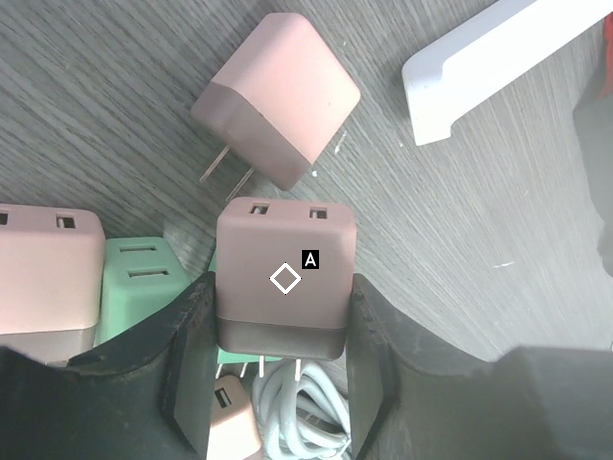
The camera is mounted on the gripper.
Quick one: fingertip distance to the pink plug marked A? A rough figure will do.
about 30 millimetres
